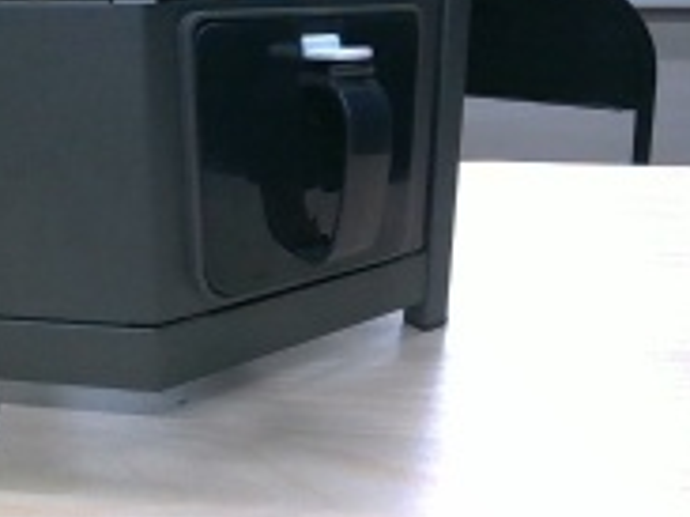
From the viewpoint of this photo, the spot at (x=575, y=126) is 59.0 in away.
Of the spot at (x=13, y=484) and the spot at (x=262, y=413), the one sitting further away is the spot at (x=262, y=413).
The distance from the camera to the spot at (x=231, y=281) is 8.7 in.
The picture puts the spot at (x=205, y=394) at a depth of 9.9 in.
